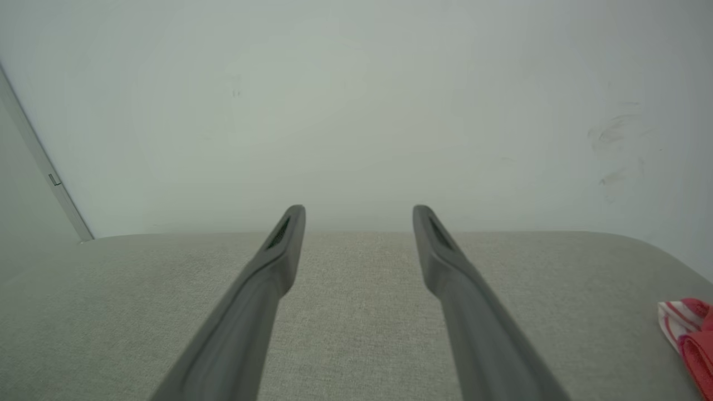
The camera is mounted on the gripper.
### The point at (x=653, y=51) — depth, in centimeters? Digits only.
43.4

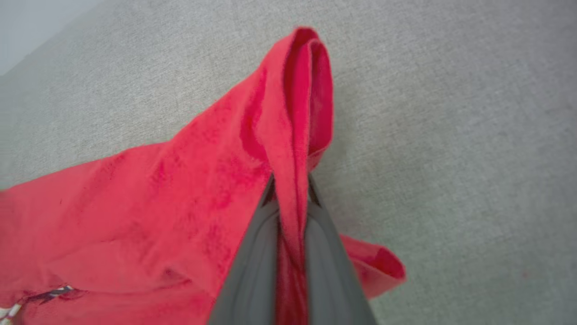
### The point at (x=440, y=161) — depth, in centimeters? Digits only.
12.8

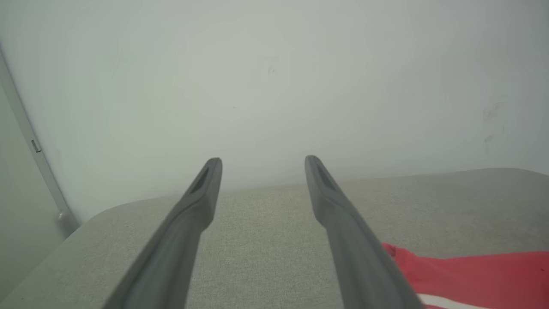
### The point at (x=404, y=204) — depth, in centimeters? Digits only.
38.5

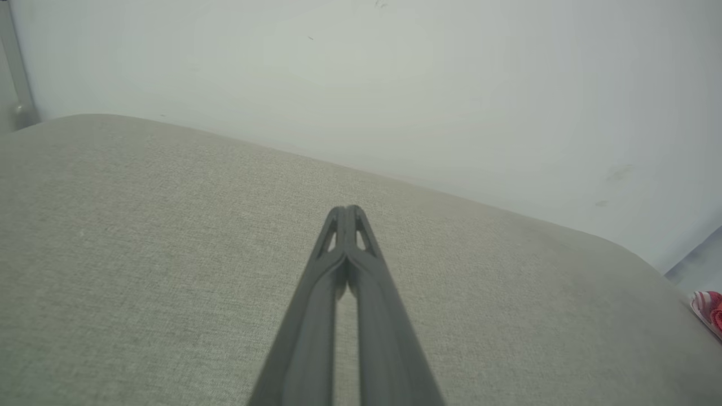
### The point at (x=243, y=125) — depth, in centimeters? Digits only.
60.3

